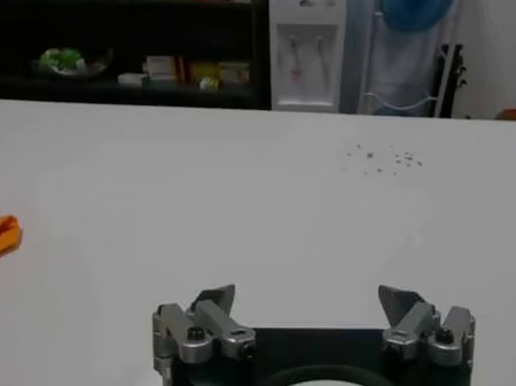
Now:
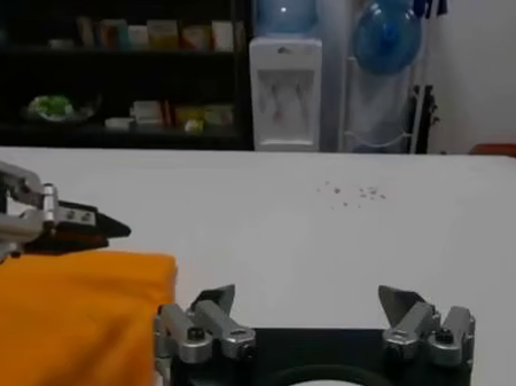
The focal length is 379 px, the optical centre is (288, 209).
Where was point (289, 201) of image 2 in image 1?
[317, 167]
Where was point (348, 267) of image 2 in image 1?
[382, 243]
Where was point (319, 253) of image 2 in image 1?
[351, 227]
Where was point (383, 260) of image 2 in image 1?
[421, 236]
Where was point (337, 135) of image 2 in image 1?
[358, 97]
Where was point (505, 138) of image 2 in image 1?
out of view
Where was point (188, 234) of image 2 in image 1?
[210, 201]
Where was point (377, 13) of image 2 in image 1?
out of view
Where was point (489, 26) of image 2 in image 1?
out of view
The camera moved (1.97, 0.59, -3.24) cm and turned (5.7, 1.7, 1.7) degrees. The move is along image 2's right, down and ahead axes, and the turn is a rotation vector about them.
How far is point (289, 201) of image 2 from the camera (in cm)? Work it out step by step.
Same point in image 1: (317, 167)
Lens distortion: small
With the camera's turn undone = (317, 167) rotated by (-5.7, -1.7, -1.7) degrees = (305, 204)
Parallax in x = 305 - 289 = 16 px
Pixels from centre = 305 - 288 = 17 px
Depth = (focal length · move right - pixels from centre · move ahead) / parallax = (379 · 1.97 - 17 · (-3.24)) / 16 = (746.63 - (-55.08)) / 16 = 801.71 / 16 = 50.1 cm
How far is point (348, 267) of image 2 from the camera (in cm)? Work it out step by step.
Same point in image 1: (382, 243)
Lens distortion: small
With the camera's turn undone = (382, 243) rotated by (-5.7, -1.7, -1.7) degrees = (373, 278)
Parallax in x = 373 - 348 = 25 px
Pixels from centre = 373 - 288 = 85 px
Depth = (focal length · move right - pixels from centre · move ahead) / parallax = (379 · 1.97 - 85 · (-3.24)) / 25 = (746.63 - (-275.4)) / 25 = 1022.03 / 25 = 40.9 cm
